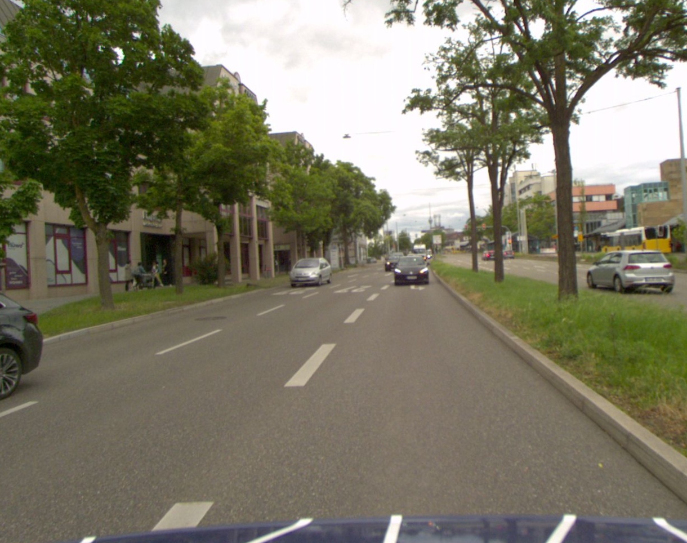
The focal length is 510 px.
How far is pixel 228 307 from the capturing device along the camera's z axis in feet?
63.4

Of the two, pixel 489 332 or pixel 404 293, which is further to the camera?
pixel 404 293

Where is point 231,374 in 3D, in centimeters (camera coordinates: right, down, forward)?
(-161, 155, 801)

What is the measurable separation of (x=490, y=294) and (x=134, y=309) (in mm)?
11643

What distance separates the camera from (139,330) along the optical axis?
14101 millimetres

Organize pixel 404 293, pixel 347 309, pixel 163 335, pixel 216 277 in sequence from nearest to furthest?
pixel 163 335, pixel 347 309, pixel 404 293, pixel 216 277

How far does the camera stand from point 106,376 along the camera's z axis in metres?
8.44

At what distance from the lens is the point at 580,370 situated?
604 centimetres

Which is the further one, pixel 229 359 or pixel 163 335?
pixel 163 335

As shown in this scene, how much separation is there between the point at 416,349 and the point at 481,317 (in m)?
3.20

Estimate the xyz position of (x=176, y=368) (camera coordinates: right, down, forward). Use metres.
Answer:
(-2.63, 1.56, 8.72)

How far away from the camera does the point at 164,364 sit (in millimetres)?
9097

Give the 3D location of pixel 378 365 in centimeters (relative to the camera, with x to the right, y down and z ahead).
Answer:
(59, 145, 792)

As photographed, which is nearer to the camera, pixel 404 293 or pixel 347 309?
pixel 347 309

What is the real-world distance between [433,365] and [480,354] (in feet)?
3.44

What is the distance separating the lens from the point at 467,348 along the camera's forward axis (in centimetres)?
872

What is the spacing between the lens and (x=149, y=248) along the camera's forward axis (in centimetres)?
3570

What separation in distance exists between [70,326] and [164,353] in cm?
452

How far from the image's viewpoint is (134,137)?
757 inches

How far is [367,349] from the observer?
9349 millimetres

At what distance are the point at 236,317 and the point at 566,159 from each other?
1018cm

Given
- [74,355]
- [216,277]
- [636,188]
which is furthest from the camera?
[636,188]

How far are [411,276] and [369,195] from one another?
46167 millimetres
